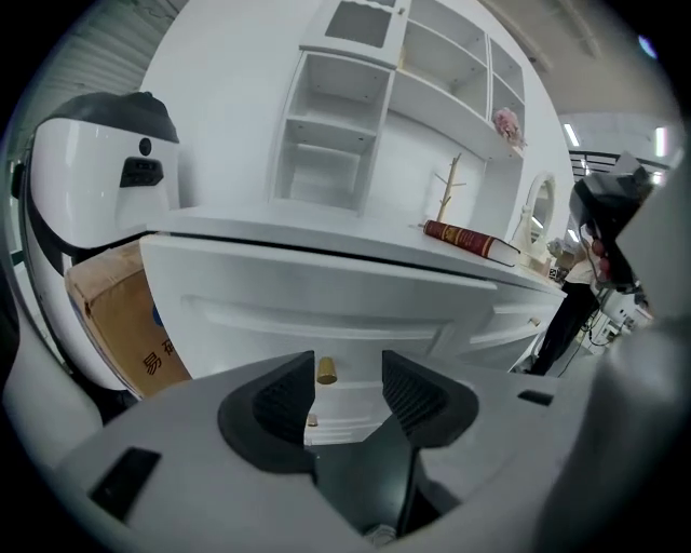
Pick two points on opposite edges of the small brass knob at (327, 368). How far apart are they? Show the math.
Real span ≈ 2.8 cm
Endpoints: (327, 356), (327, 385)
Span in pixels = 385 - 356 = 29 px
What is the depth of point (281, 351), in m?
0.148
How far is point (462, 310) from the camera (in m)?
0.159
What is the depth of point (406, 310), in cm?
14.5
